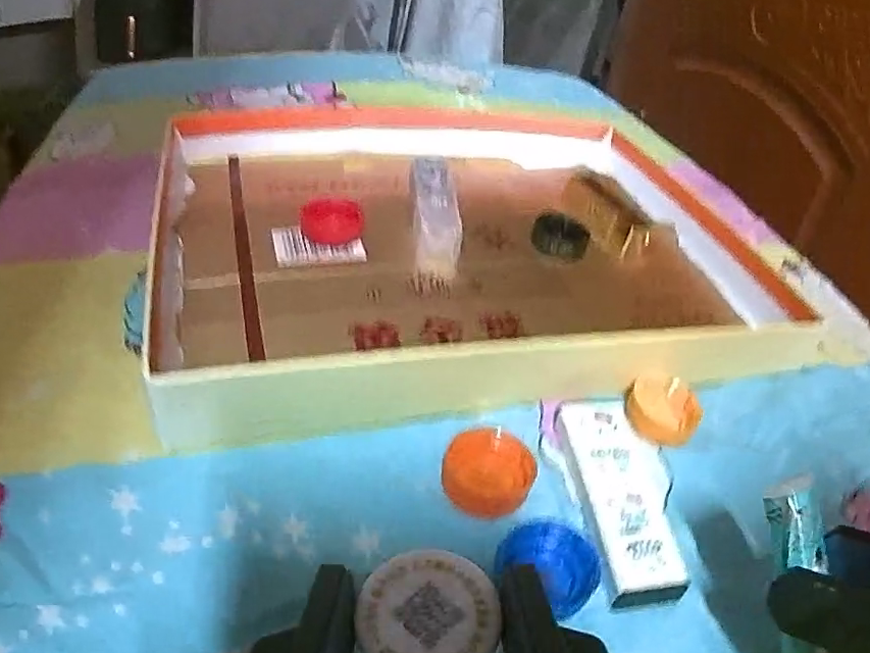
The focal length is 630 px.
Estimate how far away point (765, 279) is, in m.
0.30
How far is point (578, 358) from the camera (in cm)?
21.9
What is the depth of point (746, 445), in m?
0.24
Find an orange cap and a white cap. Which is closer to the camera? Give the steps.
Orange cap: at (491, 469), depth ≈ 19.9 cm
White cap: at (428, 611), depth ≈ 11.7 cm
Depths: 11.7 < 19.9
Closer: white cap
